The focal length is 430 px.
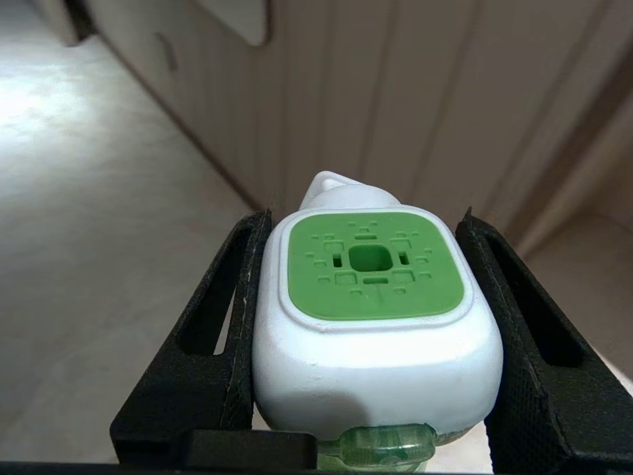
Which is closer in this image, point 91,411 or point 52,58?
point 91,411

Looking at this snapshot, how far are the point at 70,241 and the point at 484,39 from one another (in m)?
1.238

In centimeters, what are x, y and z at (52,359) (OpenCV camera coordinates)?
(-66.0, 30.7, 107.7)

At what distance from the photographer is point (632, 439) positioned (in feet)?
0.206

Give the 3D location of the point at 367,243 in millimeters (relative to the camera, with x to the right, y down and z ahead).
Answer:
(11, 1, 92)

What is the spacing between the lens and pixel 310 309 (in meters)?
0.078

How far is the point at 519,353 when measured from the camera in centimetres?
7.7

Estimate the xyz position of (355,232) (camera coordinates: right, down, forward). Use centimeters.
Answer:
(0.9, -0.1, 9.5)

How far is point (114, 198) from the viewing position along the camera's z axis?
1.333m

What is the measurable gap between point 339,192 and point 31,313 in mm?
1301

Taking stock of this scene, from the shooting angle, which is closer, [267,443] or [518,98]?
[267,443]

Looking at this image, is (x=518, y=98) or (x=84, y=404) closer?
(x=518, y=98)

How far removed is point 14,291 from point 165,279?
1.362ft

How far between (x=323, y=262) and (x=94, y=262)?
1295mm

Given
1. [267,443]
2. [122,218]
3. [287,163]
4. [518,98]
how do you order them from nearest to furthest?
1. [267,443]
2. [518,98]
3. [287,163]
4. [122,218]

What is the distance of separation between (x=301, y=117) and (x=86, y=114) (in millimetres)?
1141

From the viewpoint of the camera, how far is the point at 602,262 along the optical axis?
36.7 centimetres

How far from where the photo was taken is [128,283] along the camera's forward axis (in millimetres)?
1176

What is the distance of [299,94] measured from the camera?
0.721m

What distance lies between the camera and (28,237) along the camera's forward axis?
1.278 metres

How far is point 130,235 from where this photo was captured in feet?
4.131

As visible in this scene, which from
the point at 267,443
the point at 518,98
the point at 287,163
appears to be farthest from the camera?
the point at 287,163

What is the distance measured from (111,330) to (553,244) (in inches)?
42.03
